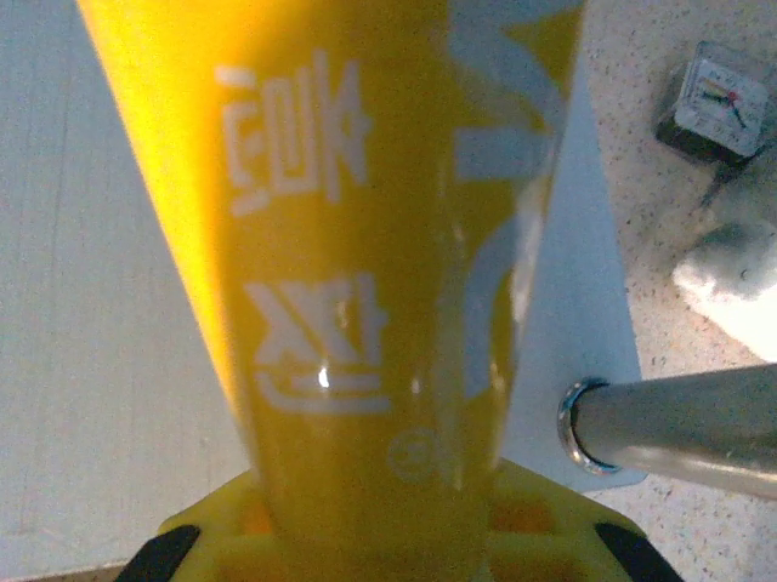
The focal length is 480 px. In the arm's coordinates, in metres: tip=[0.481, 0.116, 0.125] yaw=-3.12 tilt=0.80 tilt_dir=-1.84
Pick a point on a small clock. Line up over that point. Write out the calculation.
Small clock: at (721, 118)
Spot straight below the gripper: (355, 463)
Offset right in the image ≈ 0.218 m
Offset up in the image ≈ 0.181 m
Image right, in the arm's axes = (cos(yaw), sin(yaw)) = (cos(-3.12), sin(-3.12)) = (-1.000, -0.022)
Image up, in the arm's axes = (-sin(yaw), cos(yaw)) = (0.022, -1.000)
Move = offset right × image right + offset up × image up = 0.218 × (-1.000, -0.022) + 0.181 × (0.022, -1.000) = (-0.214, -0.186) m
Target = tip + move = (0.481, 0.116) + (-0.214, -0.186) = (0.267, -0.070) m
Distance to move = √((-0.214)² + (-0.186)²) = 0.284 m
Lined up already (within 0.02 m)? 0.284 ≥ 0.02, so no
